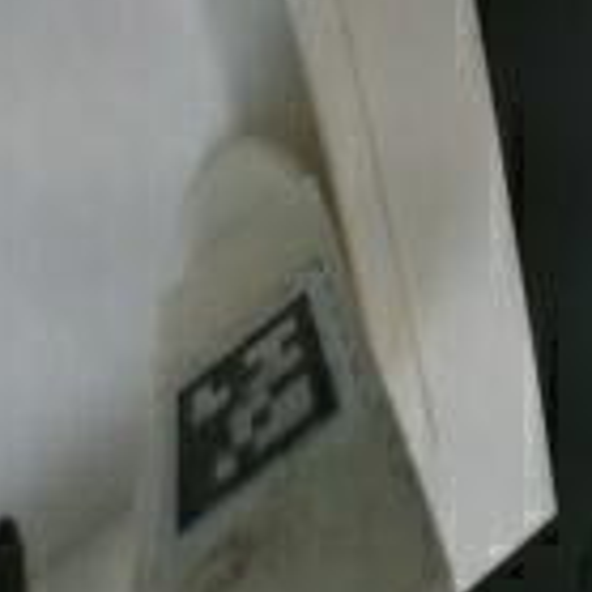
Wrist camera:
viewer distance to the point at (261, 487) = 0.076 metres
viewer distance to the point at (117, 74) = 0.133 metres
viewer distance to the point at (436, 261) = 0.123 metres
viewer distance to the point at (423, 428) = 0.131 metres
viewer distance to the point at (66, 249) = 0.139 metres
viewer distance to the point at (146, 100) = 0.135 metres
